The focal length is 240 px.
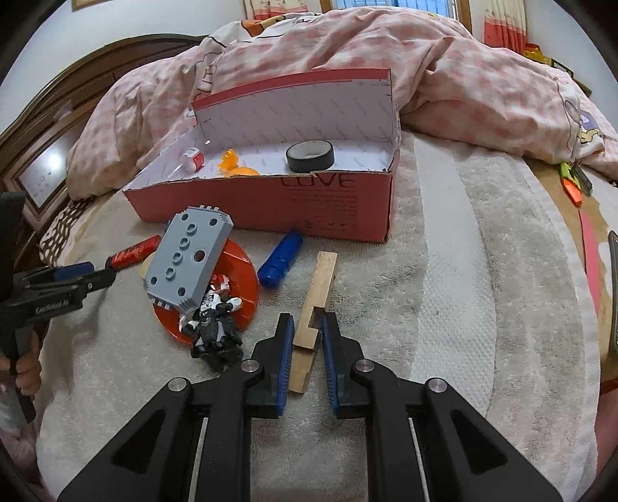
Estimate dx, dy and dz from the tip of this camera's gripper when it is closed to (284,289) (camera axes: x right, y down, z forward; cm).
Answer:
(-1.6, -1.9, 1.0)

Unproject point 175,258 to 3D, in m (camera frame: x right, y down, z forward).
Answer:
(-0.078, -0.001, 0.123)

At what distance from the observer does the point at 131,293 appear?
16.7cm

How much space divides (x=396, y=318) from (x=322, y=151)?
0.546 ft

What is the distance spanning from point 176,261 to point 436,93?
0.993 ft

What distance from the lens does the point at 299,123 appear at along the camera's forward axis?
0.260 meters

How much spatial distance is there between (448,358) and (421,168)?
177 millimetres

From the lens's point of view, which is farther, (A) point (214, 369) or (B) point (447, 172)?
(B) point (447, 172)

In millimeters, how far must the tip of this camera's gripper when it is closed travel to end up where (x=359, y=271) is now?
42

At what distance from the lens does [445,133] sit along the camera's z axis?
22.7 centimetres

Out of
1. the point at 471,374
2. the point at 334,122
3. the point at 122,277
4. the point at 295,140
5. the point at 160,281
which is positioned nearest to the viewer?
the point at 471,374

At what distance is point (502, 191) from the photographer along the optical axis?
163 millimetres

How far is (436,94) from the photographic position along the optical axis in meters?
0.196

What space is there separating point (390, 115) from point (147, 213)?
11.41 inches

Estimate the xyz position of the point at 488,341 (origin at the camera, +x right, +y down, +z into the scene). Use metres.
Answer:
(0.097, 0.044, 0.095)

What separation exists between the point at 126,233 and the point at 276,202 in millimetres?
226

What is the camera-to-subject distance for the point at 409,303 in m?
0.119

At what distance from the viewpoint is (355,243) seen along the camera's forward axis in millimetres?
155

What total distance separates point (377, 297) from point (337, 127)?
0.217 m

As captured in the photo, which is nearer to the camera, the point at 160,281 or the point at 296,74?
the point at 160,281

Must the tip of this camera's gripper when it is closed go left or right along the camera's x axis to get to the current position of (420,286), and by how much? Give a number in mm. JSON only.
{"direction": "right", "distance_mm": 62}

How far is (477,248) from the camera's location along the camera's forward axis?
0.430 feet

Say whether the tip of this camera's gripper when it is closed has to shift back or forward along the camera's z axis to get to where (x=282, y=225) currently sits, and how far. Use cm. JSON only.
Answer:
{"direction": "forward", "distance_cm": 3.6}

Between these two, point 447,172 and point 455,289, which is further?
point 447,172

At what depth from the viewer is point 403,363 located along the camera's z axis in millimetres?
102

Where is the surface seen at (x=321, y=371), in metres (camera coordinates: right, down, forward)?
(0.006, 0.055, 0.108)

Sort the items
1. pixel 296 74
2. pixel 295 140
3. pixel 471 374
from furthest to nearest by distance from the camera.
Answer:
pixel 295 140 > pixel 296 74 > pixel 471 374
